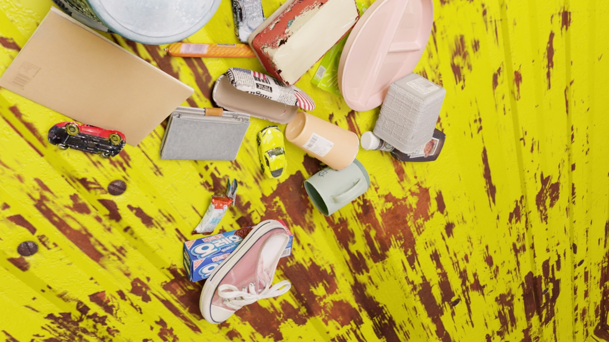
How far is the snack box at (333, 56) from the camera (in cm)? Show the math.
Edges: (357, 3), (329, 92)
Physical span ~ 16.2 cm
Span in the image = sqrt((357 - 329)**2 + (92 - 3)**2) = 93 px
Focal length ~ 490 px
Depth = focal length * physical span / span in the image = 490 * 16.2 / 93 = 85.4 cm
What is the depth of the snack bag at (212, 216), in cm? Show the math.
Edges: (224, 195), (203, 234)
Physical span ~ 7.9 cm
Span in the image = sqrt((224 - 203)**2 + (234 - 195)**2) = 44 px
Depth = focal length * physical span / span in the image = 490 * 7.9 / 44 = 88.0 cm
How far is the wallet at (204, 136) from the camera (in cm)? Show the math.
Edges: (165, 131), (245, 132)
Physical span ~ 13.1 cm
Span in the image = sqrt((245 - 165)**2 + (132 - 131)**2) = 80 px
Depth = focal length * physical span / span in the image = 490 * 13.1 / 80 = 80.2 cm
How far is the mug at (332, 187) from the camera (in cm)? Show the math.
Edges: (312, 202), (364, 167)
Physical span ~ 12.1 cm
Span in the image = sqrt((364 - 312)**2 + (202 - 167)**2) = 63 px
Depth = focal length * physical span / span in the image = 490 * 12.1 / 63 = 94.1 cm
